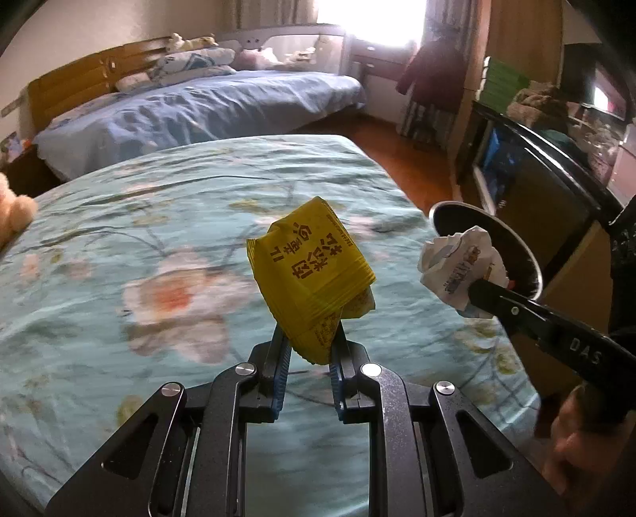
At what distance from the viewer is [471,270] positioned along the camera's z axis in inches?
5.20

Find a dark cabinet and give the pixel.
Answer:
[537,175]

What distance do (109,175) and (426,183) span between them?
1613 mm

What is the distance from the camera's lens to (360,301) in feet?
0.35

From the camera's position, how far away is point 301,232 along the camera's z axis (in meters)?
0.10

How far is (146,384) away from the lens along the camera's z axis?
0.12 m

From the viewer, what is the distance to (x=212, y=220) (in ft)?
0.74

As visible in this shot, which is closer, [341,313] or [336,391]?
[336,391]

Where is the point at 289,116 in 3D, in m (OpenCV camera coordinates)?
(-0.064, -0.556, 0.825)

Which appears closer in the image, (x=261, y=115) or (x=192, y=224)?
(x=192, y=224)

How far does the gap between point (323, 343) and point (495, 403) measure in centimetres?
14.9

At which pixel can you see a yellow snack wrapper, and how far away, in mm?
[310, 271], 99 mm

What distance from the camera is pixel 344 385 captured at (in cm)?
7.4

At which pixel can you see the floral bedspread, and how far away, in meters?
(159,223), 0.219 meters

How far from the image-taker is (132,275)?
0.17m

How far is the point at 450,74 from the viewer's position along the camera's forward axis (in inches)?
50.52

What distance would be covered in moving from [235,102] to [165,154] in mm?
373

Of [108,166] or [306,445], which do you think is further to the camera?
[108,166]

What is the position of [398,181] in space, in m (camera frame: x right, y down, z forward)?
(0.552, -0.479, 1.358)

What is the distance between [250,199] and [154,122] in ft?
1.32
